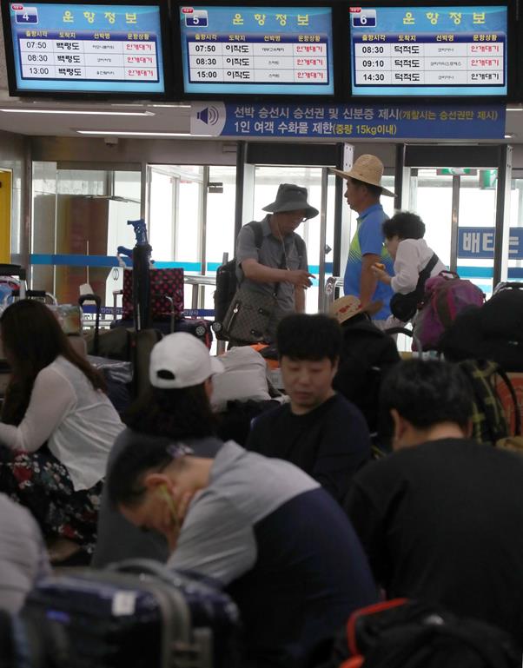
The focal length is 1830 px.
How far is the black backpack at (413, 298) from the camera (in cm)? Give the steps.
Edges: (435, 253), (395, 318)
Real span ~ 38.4 cm
Span in pixels = sqrt((435 - 395)**2 + (318 - 253)**2) = 76 px
Distance from the camera = focal length * real span / span in pixels = 1830 * 38.4 / 76 = 924.6 cm
